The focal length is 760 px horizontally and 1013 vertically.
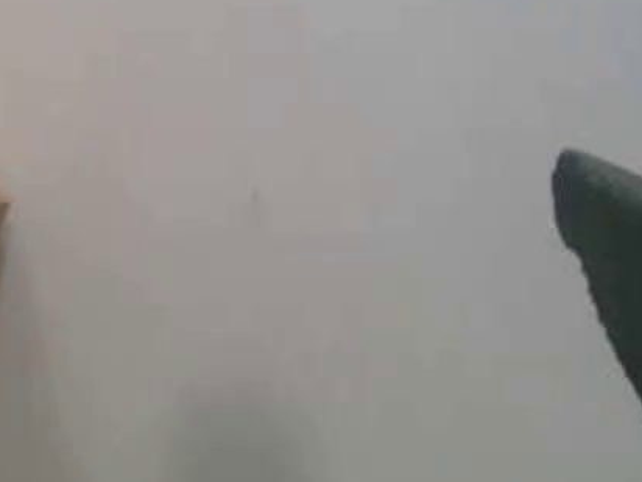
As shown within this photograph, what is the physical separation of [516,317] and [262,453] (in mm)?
158

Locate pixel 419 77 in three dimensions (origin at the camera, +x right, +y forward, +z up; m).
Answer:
(0.055, 0.450, 0.072)

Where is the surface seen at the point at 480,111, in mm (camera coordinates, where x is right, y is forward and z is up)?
(88, 452, 56)

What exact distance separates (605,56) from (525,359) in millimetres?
135

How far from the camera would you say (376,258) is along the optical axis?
455 millimetres

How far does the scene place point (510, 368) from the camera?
0.463 metres

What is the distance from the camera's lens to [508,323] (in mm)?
461

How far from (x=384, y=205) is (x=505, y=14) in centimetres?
10.6

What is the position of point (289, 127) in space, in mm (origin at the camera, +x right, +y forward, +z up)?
(-20, 451, 51)

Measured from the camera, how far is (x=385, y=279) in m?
0.456

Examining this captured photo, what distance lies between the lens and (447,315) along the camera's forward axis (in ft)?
1.507

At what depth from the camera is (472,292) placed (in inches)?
18.08

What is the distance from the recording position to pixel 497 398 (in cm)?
46.4

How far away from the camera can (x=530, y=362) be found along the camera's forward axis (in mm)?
464

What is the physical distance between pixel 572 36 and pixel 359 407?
19.9 cm

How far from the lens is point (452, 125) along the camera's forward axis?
452 mm

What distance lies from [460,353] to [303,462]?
0.338 feet
